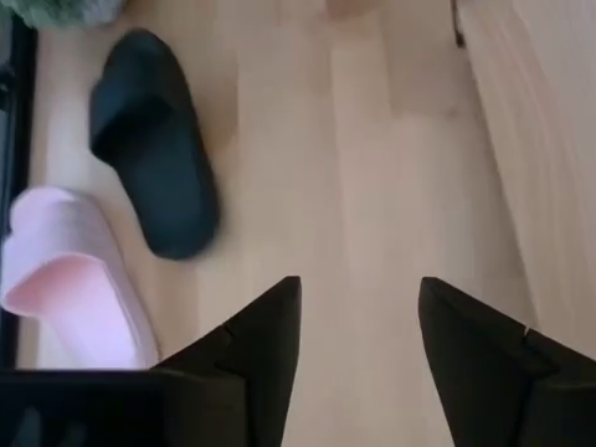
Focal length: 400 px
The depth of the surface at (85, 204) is 0.42 meters.
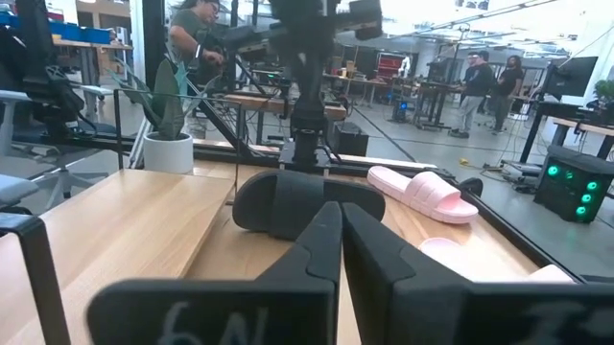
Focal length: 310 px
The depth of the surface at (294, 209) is 0.44 meters.
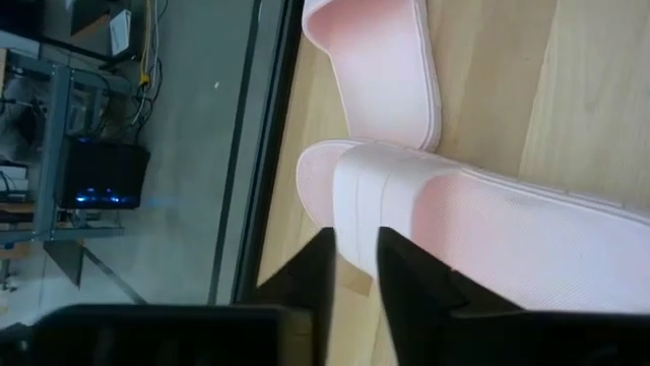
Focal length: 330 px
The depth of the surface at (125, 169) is 2.57 meters.
